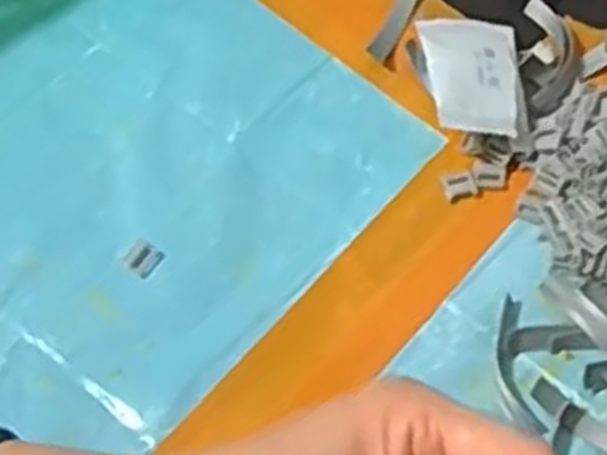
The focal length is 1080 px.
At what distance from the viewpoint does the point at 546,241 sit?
0.419 meters

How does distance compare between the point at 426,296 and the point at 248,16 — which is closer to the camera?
the point at 426,296

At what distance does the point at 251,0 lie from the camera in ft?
1.593

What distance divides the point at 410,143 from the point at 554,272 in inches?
3.15

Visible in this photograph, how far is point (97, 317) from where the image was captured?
41.0 cm

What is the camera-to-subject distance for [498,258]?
418mm

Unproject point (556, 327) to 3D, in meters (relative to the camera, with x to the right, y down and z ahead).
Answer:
(0.094, 0.037, 0.401)

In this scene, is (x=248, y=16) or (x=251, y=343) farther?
(x=248, y=16)

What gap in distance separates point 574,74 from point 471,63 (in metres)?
0.048

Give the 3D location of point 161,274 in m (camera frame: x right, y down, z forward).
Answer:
(-0.054, 0.018, 0.416)

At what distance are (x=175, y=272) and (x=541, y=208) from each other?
14.5cm

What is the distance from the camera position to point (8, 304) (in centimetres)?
41.2

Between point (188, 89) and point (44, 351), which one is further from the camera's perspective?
point (188, 89)

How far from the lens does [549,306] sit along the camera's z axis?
40.6cm

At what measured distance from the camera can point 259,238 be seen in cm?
42.2

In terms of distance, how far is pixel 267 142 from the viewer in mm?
448

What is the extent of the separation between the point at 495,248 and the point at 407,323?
0.159ft

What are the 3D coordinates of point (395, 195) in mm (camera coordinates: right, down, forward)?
(37, -13, 432)

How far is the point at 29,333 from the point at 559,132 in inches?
8.70

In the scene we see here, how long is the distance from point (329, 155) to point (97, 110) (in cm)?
10.0

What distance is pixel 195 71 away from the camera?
0.467 metres
